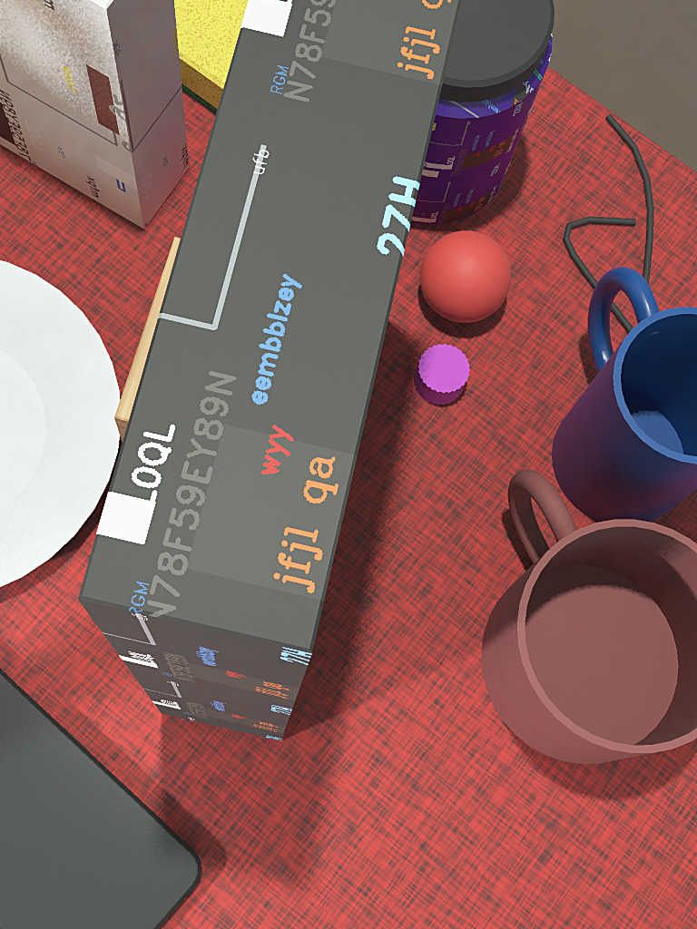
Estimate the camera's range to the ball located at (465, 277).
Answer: 586 millimeters
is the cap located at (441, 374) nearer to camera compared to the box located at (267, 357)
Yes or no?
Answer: no
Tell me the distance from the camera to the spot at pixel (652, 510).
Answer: 572 millimeters
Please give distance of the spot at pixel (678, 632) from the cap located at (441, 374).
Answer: 158 millimeters
